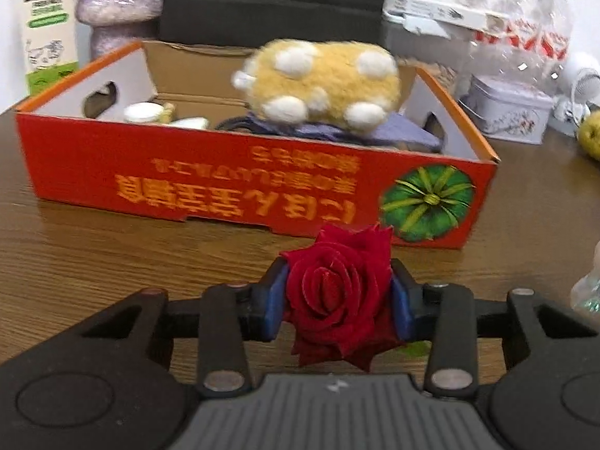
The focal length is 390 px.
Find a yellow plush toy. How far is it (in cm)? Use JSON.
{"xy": [347, 86], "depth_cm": 23.5}
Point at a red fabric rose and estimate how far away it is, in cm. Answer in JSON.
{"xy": [339, 312], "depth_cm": 12.1}
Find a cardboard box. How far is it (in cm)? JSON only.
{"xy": [84, 156], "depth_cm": 21.2}
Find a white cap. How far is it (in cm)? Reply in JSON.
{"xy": [145, 111], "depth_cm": 34.2}
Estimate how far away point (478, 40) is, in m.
0.480
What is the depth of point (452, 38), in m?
0.418
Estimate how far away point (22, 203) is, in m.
0.225
